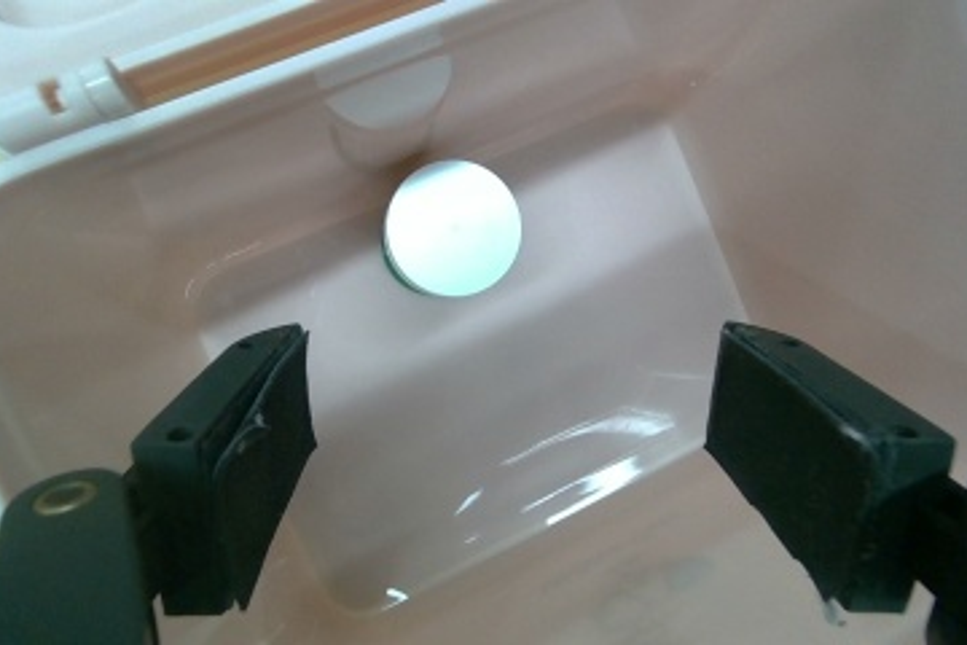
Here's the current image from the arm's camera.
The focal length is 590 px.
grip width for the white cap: 4.0 centimeters
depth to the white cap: 17.1 centimeters
